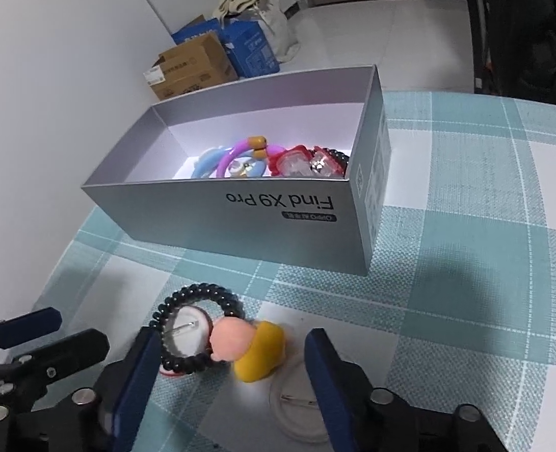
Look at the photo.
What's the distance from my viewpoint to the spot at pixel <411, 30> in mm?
~1265 millimeters.

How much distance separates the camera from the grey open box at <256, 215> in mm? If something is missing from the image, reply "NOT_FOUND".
~138 millimeters.

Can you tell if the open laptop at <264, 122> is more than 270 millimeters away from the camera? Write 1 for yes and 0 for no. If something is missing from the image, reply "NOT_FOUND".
NOT_FOUND

